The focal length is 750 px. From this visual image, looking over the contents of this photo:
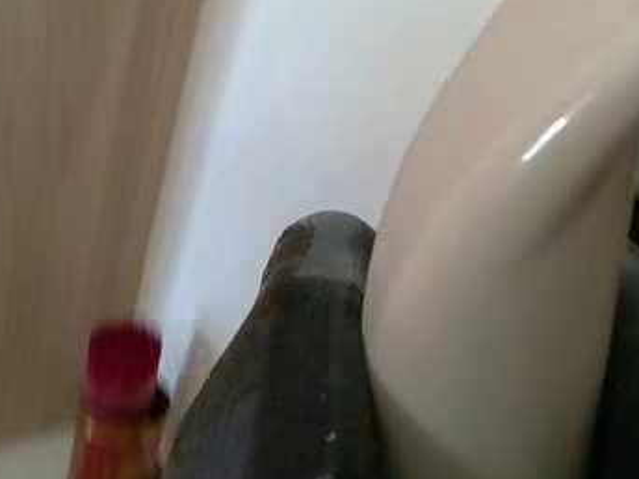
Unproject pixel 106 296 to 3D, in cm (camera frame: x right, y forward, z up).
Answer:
(-28.3, 99.8, -7.6)

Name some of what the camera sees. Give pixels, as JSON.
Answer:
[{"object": "cream dustpan handle", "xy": [552, 140]}]

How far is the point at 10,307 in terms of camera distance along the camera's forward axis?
916 millimetres

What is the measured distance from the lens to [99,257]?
3.130 feet

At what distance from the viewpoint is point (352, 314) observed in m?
0.07

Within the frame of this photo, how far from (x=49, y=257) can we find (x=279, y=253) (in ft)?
2.92

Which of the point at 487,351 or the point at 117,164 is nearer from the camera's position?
the point at 487,351

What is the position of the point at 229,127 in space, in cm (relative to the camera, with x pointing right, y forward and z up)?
(-10.0, 83.4, 12.6)

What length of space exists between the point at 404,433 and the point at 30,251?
901 millimetres

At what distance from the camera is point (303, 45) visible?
0.74 m

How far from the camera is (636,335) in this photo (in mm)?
63

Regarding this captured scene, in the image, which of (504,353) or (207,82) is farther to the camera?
(207,82)

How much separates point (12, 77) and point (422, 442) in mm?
815

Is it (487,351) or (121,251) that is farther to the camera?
(121,251)

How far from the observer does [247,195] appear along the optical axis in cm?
81.6

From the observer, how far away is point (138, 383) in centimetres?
82.1

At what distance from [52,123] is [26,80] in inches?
2.22

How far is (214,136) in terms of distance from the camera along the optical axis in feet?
2.81
